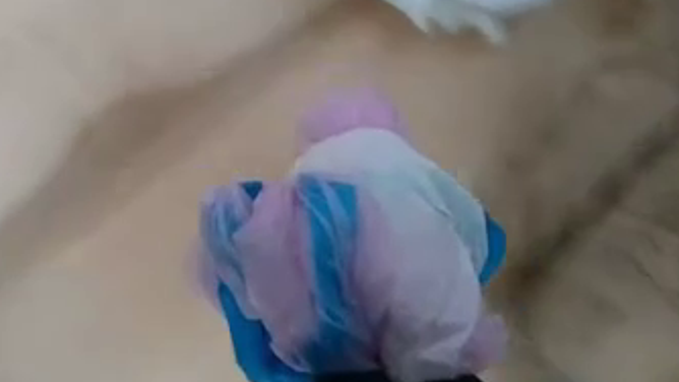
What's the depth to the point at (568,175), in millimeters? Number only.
149

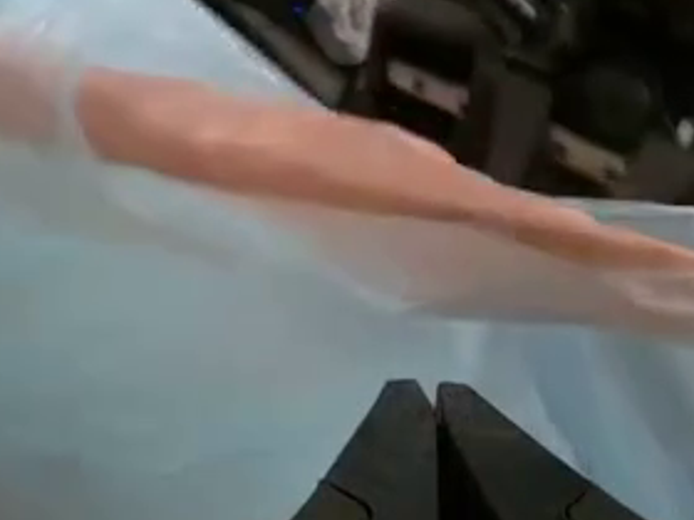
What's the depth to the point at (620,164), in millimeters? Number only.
281

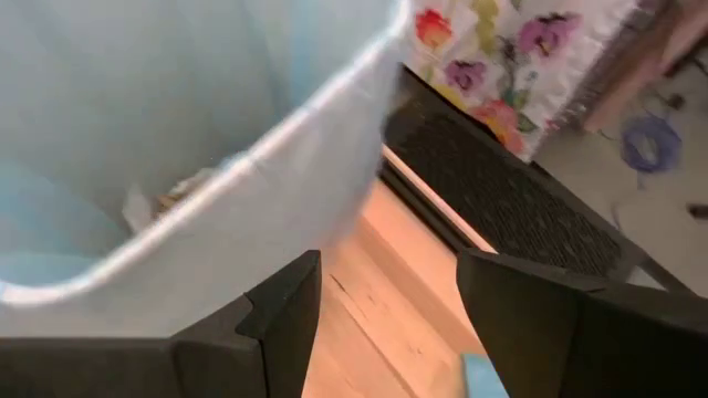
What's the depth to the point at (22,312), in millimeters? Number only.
107

